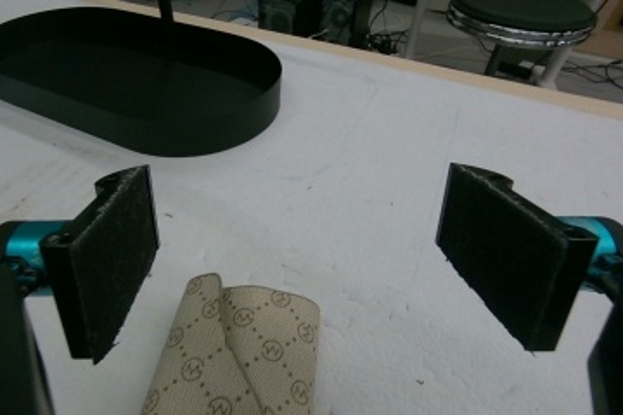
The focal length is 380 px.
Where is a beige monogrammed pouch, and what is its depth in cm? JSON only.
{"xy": [236, 369], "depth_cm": 13.3}
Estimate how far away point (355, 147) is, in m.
0.276
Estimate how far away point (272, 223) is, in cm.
22.3
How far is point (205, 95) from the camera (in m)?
0.328
